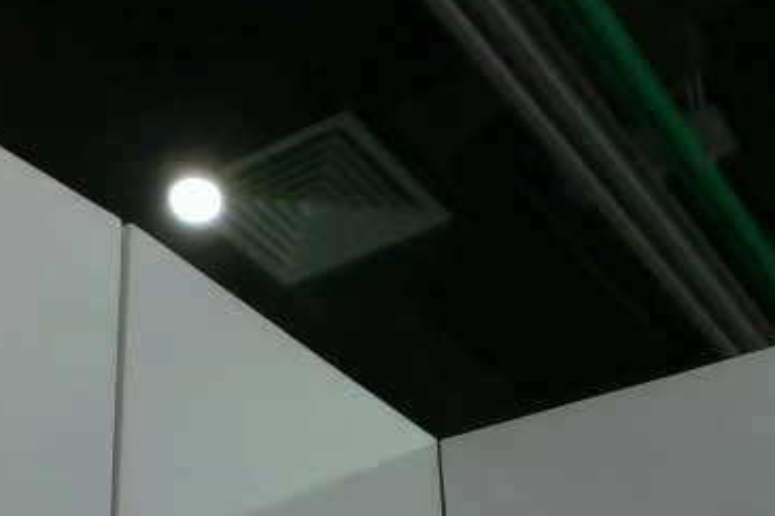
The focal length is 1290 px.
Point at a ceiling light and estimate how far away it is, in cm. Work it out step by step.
Pixel: (192, 196)
Edges: (166, 200), (221, 200)
Size in the image = 221 - 166 = 55 px
Physical size ≈ 15.3 cm
Distance = focal length * physical size / size in the image = 1290 * 15.3 / 55 = 358.9 cm
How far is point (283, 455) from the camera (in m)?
0.923
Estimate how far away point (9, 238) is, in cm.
74.5
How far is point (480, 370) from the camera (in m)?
4.682
